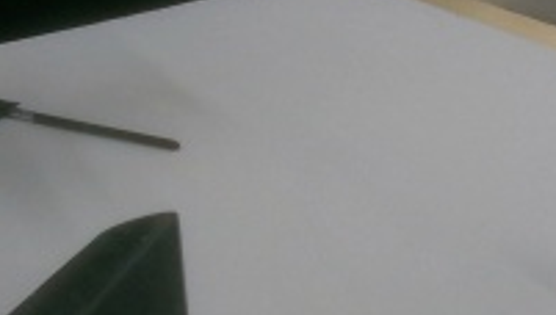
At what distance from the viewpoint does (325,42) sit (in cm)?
51.5

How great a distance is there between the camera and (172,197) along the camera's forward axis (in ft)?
1.13

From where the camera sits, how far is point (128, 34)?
55.9cm

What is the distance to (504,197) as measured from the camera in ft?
1.04

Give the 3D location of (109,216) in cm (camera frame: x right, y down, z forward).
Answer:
(-8.8, 3.2, 33.4)

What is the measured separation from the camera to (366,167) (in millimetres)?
353

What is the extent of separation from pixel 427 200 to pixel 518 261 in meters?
0.06

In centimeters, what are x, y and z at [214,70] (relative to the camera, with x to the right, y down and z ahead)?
(-4.7, -6.6, 48.3)

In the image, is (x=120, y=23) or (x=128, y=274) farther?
(x=120, y=23)

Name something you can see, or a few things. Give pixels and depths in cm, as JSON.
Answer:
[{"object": "stick", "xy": [70, 122], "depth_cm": 42.1}]

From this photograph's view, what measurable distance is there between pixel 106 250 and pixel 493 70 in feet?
1.38

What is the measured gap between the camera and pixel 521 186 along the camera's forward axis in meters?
0.32

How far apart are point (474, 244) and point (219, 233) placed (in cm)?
12.9

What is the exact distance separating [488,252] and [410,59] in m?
0.23

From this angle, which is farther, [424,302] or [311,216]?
[311,216]

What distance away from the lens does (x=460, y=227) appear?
0.30m

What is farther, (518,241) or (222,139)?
(222,139)

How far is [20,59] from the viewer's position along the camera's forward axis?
0.52m
